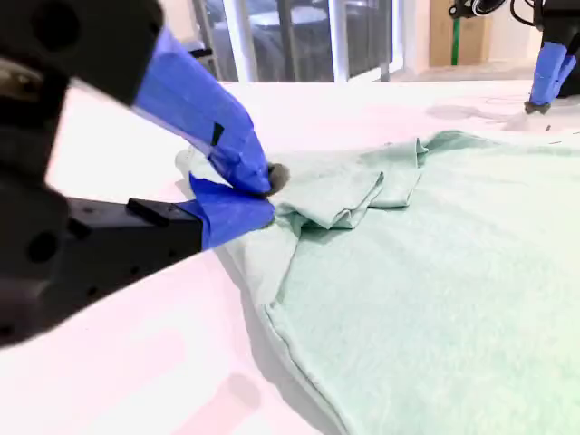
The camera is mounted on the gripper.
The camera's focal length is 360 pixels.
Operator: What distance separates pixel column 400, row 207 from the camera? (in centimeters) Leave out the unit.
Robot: 19
